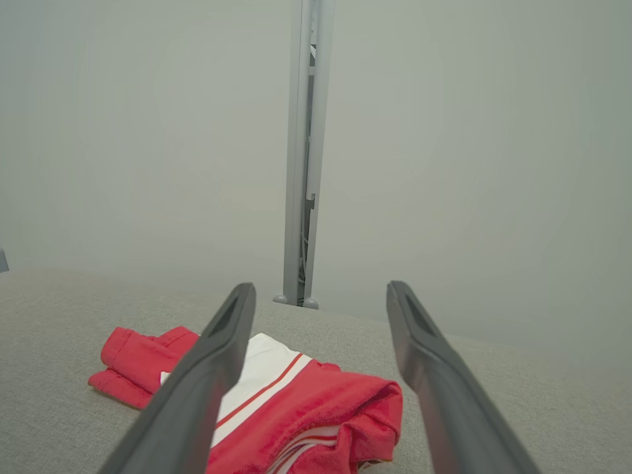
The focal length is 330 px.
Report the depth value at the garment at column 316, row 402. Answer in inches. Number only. 7.8
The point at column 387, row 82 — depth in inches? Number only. 25.3
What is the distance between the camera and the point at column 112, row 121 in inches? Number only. 31.4
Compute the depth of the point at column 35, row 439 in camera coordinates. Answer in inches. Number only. 9.2
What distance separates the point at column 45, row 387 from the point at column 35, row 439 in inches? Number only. 2.5
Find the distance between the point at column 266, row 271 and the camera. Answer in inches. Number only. 31.6
